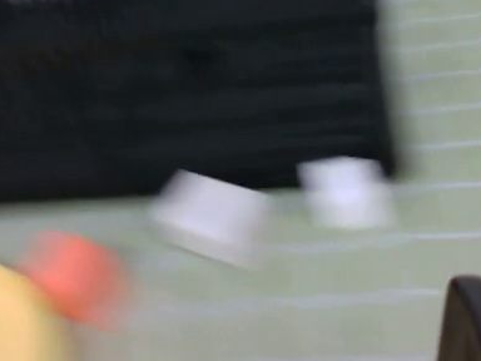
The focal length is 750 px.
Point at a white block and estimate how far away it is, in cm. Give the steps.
Pixel: (207, 216)
Opposite edges: (197, 252), (218, 181)
Apparent size = sqrt((218 - 197)^2 + (252 - 181)^2) = 74 px
True size ≈ 5.0 cm
Depth = focal length * true size / apparent size = 750 * 5.0 / 74 = 50.7 cm
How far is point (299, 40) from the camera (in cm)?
63.1
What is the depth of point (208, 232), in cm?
47.8
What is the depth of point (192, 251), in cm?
49.9
